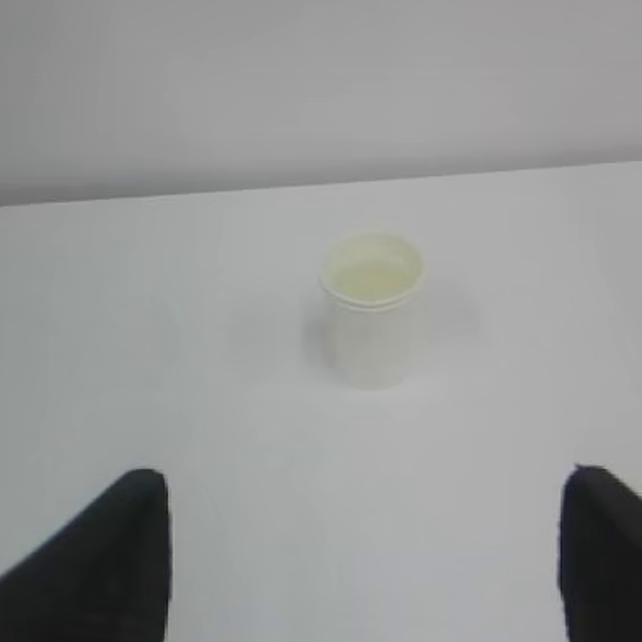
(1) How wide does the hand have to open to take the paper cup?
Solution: About 5.2 cm across.
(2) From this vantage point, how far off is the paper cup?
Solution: Close to 52.2 cm.
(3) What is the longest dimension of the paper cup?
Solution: Looks like 9.9 cm.
